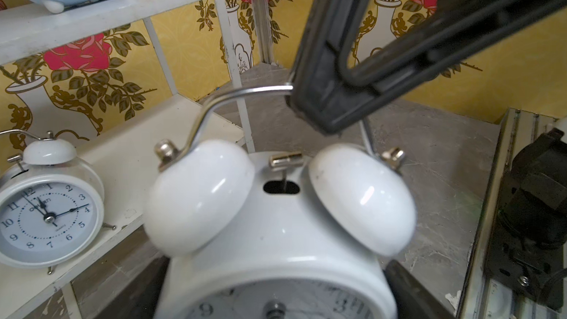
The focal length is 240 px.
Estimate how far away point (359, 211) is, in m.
0.067
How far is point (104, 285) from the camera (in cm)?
36.7
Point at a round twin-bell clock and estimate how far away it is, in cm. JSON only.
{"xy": [226, 198], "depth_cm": 6.6}
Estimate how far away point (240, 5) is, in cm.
82.9
